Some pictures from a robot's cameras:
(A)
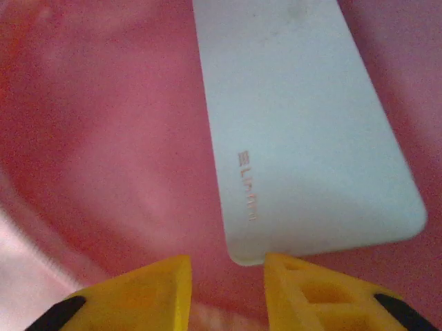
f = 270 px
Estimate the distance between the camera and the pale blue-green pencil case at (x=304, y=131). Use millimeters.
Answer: It's roughly 102 millimetres from the lens.
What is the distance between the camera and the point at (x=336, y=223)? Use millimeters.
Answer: The depth is 91 millimetres.
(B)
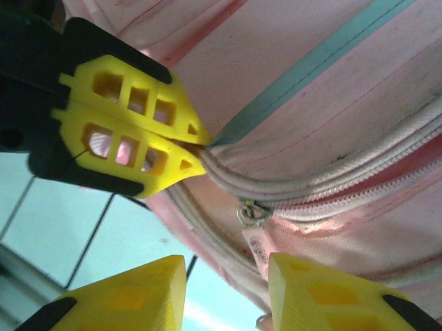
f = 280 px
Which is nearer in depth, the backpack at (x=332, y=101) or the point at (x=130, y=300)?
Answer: The point at (x=130, y=300) is closer.
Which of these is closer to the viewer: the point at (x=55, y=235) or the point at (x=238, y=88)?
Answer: I'd say the point at (x=238, y=88).
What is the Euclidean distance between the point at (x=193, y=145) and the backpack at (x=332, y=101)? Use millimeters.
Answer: approx 62 millimetres
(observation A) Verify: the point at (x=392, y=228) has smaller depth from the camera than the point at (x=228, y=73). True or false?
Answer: true
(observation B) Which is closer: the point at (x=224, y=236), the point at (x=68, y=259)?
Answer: The point at (x=224, y=236) is nearer.
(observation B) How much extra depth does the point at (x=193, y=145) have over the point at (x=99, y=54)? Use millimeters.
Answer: Close to 32 millimetres.
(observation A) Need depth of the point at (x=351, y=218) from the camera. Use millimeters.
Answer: 90 millimetres, roughly.
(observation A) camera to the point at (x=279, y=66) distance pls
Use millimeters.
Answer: Maybe 112 millimetres.
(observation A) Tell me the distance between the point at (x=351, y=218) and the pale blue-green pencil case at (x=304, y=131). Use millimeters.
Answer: Best guess: 35 millimetres.
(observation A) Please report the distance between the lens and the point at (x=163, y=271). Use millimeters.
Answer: 78 millimetres or so.
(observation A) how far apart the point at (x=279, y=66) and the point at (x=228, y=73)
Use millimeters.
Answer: They're about 22 millimetres apart.
